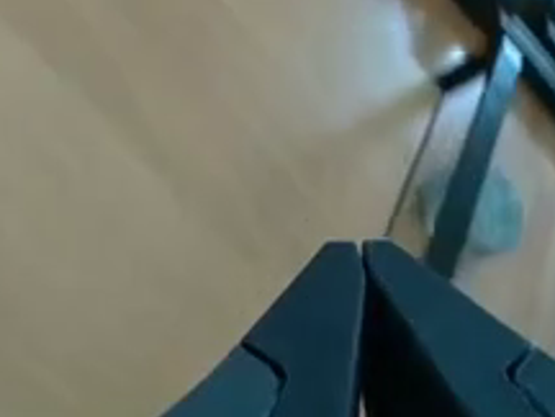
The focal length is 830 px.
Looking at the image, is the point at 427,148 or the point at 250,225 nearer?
the point at 250,225

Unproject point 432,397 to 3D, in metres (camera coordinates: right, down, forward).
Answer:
(0.013, 0.016, 0.071)

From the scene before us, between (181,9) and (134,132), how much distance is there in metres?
0.045

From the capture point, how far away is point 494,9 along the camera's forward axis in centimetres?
63.6

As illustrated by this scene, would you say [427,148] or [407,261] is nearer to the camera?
[407,261]

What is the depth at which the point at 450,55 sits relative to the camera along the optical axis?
608 mm

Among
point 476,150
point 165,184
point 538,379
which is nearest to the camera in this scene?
point 538,379

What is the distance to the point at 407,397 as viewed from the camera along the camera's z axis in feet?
0.261

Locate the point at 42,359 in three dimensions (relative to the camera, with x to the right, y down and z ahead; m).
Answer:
(-0.050, 0.031, 0.179)

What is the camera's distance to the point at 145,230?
205 millimetres

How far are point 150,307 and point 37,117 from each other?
52mm

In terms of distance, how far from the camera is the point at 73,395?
181 millimetres

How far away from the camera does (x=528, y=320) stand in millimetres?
562

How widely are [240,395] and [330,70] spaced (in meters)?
0.213

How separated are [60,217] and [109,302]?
0.073ft

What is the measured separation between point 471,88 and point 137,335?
0.167m

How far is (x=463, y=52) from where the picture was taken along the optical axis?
0.621m

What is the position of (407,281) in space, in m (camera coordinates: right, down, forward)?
(0.014, 0.008, 0.091)

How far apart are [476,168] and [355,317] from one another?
176 millimetres

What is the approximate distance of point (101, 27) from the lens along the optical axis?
0.706 feet

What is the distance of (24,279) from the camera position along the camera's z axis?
0.181 meters

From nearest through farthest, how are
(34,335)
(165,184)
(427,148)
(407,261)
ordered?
(407,261) < (34,335) < (165,184) < (427,148)
